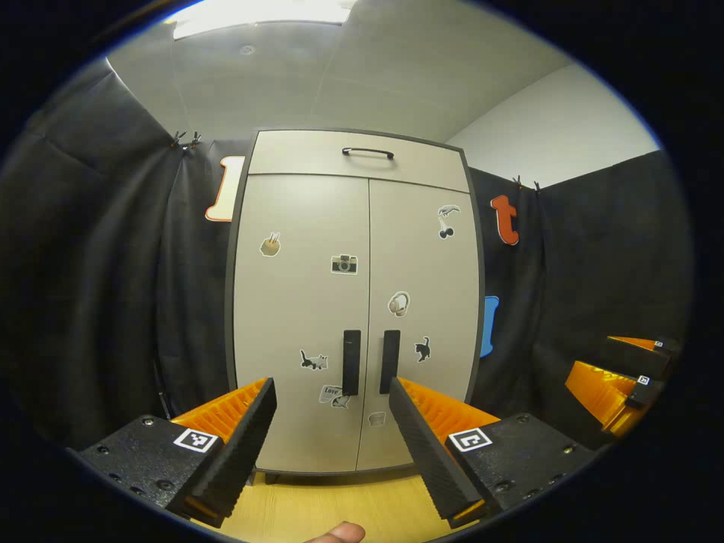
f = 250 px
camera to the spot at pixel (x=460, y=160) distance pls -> 500 mm
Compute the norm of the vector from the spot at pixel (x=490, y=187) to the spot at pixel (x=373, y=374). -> 1054 mm
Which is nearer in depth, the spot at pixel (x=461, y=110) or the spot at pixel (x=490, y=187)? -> The spot at pixel (x=490, y=187)
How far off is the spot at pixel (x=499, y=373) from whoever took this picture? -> 879 mm
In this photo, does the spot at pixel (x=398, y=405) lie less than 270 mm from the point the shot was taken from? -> Yes
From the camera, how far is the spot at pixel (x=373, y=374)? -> 380 mm
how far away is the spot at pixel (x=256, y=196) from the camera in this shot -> 387 mm
